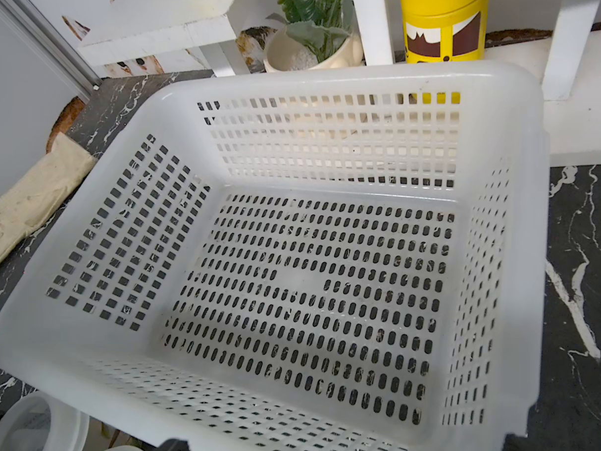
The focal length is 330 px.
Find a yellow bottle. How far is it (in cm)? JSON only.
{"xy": [445, 1], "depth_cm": 26.0}
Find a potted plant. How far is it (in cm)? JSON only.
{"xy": [319, 40], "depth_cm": 30.6}
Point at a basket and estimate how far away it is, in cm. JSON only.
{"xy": [276, 296], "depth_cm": 30.7}
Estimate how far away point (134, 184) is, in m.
0.318
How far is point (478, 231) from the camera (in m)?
0.240
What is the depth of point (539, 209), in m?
0.171
